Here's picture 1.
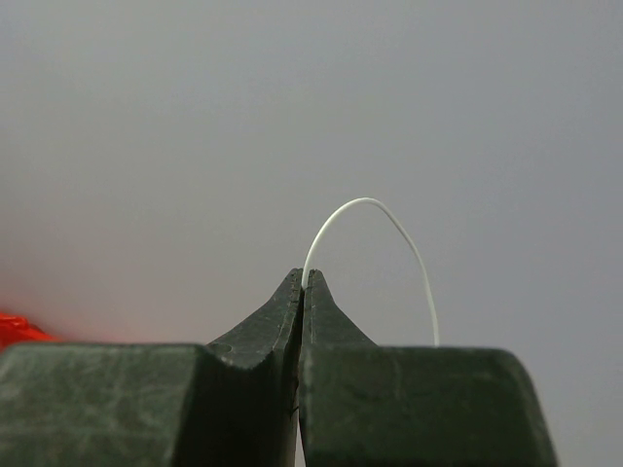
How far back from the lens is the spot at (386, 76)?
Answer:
approx. 29.3 centimetres
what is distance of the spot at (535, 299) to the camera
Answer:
approx. 29.9 centimetres
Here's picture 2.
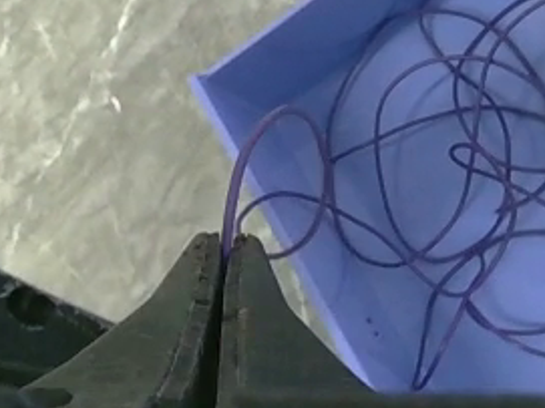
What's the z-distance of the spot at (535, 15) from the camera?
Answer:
approx. 32.6 centimetres
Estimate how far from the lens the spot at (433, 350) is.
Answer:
approx. 32.9 centimetres
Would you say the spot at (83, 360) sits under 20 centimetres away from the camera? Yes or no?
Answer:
yes
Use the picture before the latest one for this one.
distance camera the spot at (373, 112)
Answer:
approx. 30.5 centimetres
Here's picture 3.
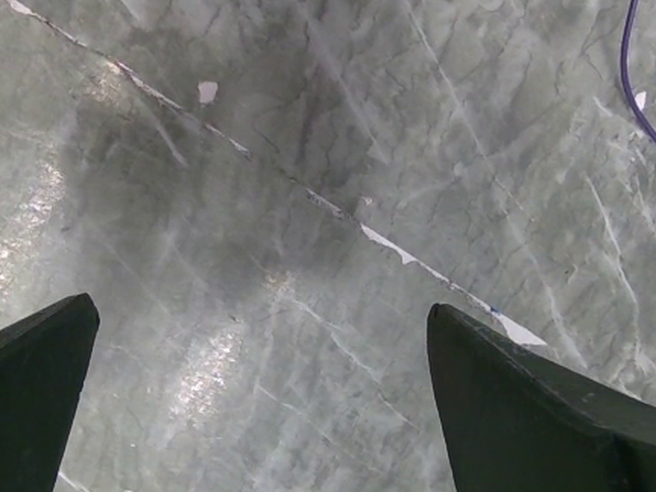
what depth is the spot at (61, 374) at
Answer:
approx. 12.5 centimetres
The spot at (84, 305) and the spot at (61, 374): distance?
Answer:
approx. 2.1 centimetres
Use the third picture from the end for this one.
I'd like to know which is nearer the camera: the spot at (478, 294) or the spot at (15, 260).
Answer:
the spot at (478, 294)
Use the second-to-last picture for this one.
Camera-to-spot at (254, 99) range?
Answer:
approx. 33.9 centimetres
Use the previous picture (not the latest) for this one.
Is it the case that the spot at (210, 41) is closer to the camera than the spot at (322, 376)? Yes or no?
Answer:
no
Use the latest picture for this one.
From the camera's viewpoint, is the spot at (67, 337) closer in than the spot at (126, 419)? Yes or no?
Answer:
yes
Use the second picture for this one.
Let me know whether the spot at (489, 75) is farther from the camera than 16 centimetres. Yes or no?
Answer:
yes
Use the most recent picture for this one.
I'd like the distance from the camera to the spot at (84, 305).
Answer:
approx. 14.1 centimetres
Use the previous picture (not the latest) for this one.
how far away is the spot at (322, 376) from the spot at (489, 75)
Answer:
approx. 27.1 centimetres
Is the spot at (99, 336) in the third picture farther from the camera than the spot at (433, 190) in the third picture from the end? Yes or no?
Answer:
no
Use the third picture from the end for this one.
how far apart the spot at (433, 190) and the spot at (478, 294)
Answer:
approx. 9.4 centimetres
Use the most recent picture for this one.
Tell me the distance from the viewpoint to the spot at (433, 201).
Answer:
approx. 20.0 centimetres
